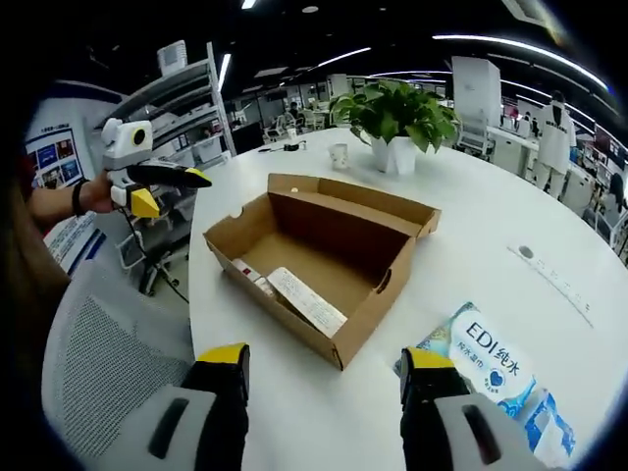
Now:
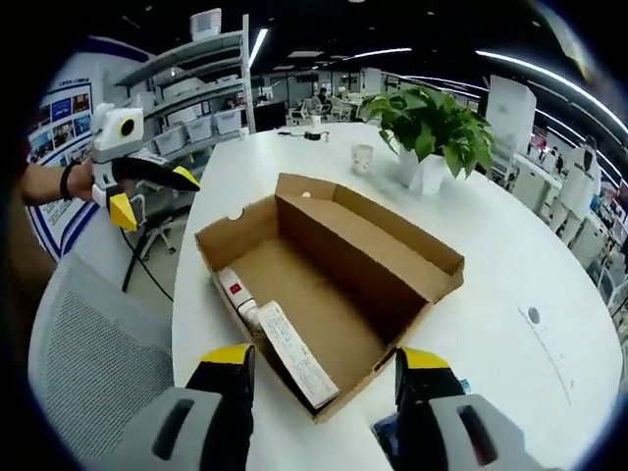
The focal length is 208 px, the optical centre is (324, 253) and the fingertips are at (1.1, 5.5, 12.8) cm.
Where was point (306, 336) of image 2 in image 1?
[314, 286]
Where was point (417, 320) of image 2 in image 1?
[405, 256]
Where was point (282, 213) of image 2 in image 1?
[276, 207]
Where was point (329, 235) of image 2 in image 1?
[320, 210]
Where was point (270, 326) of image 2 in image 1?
[281, 284]
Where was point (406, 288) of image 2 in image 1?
[389, 231]
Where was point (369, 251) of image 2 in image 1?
[357, 214]
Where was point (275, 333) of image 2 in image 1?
[286, 288]
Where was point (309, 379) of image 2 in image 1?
[321, 316]
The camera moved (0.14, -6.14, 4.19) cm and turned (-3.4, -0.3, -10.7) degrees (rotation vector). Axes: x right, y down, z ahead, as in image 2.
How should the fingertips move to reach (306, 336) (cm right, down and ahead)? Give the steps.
Match in image 1: (314, 286)
Lens distortion: too large to triangulate
Estimated depth ≈ 24.8 cm
Right of the camera ≈ -2.3 cm
Down from the camera ≈ 10.6 cm
Offset = (right, down, depth) − fingertips = (-2.3, 10.6, 24.8) − (1.1, 5.5, 12.8) = (-3.4, 5.1, 12.0) cm
Is that point where the fingertips would close? no
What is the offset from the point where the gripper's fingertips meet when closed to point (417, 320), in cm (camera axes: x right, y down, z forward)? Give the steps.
Match in image 1: (405, 256)
Lens distortion: too large to triangulate
Estimated depth ≈ 17.1 cm
Right of the camera ≈ 8.5 cm
Down from the camera ≈ 6.2 cm
Offset = (right, down, depth) − fingertips = (8.5, 6.2, 17.1) − (1.1, 5.5, 12.8) = (7.4, 0.7, 4.3) cm
Is that point where the fingertips would close? no
